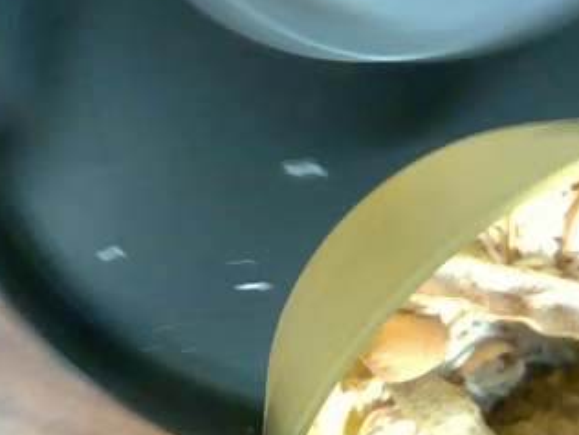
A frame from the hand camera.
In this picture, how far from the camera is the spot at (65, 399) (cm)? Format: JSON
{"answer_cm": 29.0}
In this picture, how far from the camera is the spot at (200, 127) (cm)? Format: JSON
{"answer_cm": 23.7}
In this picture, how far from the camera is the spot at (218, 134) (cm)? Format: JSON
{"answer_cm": 23.7}
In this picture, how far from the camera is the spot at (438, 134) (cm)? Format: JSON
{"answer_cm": 22.1}
